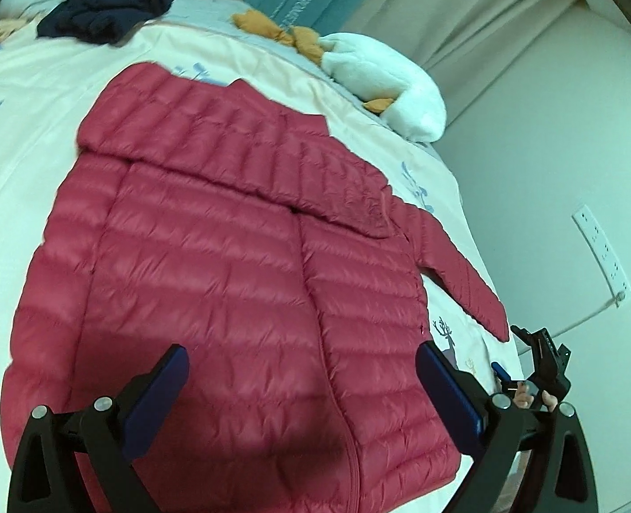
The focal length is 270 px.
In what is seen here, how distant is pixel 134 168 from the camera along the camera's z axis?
18.5 centimetres

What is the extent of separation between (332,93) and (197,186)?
19.63 inches

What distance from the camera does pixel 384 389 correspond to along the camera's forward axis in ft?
0.645

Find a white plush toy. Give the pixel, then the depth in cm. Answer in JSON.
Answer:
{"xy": [387, 95], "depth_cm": 68.1}

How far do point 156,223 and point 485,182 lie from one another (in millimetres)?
1419

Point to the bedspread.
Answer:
[18, 126]

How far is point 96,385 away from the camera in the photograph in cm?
9.5

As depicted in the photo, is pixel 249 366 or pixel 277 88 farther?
pixel 277 88

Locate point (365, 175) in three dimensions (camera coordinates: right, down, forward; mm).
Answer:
(83, -136, 437)

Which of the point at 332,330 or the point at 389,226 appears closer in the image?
the point at 332,330

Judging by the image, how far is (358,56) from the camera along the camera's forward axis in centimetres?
62.0

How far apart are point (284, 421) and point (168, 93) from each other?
0.327 meters

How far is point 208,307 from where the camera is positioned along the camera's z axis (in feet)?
0.529

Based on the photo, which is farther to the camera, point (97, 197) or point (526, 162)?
point (526, 162)

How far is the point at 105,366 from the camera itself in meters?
0.105

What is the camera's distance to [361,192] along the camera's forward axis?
13.93 inches

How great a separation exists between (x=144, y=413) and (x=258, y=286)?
0.432 ft

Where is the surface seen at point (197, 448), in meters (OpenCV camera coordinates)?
(-0.060, 0.099, 0.105)

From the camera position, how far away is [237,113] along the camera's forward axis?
11.56 inches

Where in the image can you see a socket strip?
(604, 254)
